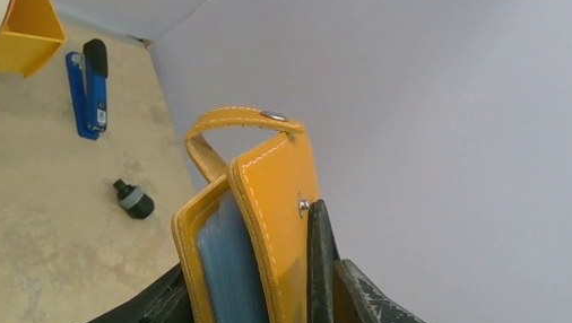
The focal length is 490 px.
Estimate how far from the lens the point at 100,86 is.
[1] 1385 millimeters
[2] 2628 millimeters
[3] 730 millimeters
[3] 730 millimeters
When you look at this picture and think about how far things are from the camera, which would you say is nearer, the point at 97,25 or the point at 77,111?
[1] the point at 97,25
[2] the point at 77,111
[2] the point at 77,111
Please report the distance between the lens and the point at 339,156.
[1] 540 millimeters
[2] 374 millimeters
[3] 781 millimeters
[3] 781 millimeters
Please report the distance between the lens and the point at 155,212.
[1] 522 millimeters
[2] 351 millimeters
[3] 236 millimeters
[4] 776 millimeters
[4] 776 millimeters
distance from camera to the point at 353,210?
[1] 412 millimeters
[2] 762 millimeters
[2] 762 millimeters
